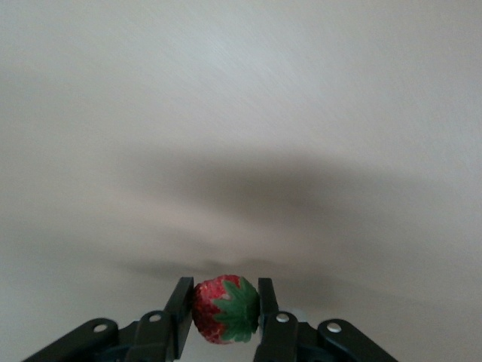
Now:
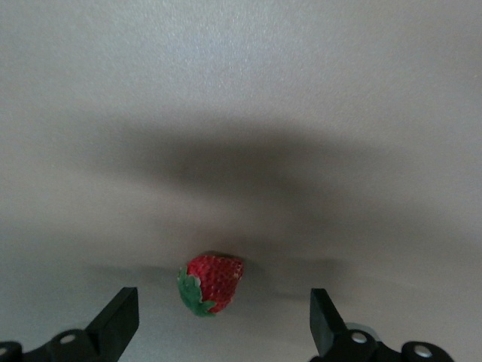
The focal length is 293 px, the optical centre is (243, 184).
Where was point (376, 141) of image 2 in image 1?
[419, 196]
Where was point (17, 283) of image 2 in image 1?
[117, 308]
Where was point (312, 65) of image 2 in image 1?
[360, 136]
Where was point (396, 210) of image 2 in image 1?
[441, 256]
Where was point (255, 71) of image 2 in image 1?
[312, 142]
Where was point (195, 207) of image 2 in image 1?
[261, 250]
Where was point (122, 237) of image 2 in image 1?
[200, 274]
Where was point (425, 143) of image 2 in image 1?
[465, 197]
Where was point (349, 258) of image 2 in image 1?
[398, 299]
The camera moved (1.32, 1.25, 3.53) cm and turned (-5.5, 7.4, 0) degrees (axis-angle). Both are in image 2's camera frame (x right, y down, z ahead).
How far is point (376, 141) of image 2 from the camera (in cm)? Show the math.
In image 1: (419, 196)
Lens distortion: small
Corrected for the turn = (419, 196) rotated by (5.5, -7.4, 0) degrees = (371, 168)
Disparity in y = 168 − 141 = 27 px
Pixels from centre = 168 − 184 = -16 px
Depth = (focal length × move down − pixels from centre × move ahead) ÷ disparity = (293 × 1.25 − (-16) × 3.53) ÷ 27 = (366.25 − (-56.48)) ÷ 27 = 422.73 ÷ 27 = 15.7 cm
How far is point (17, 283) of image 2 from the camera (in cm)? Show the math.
In image 1: (117, 308)
Lens distortion: small
Corrected for the turn = (117, 308) rotated by (5.5, -7.4, 0) degrees = (75, 283)
Disparity in x = 75 − 17 = 58 px
Pixels from centre = 75 − 243 = -168 px
Depth = (focal length × move right − pixels from centre × move ahead) ÷ disparity = (293 × 1.32 − (-168) × 3.53) ÷ 58 = (386.76 − (-593.04)) ÷ 58 = 979.8 ÷ 58 = 16.9 cm
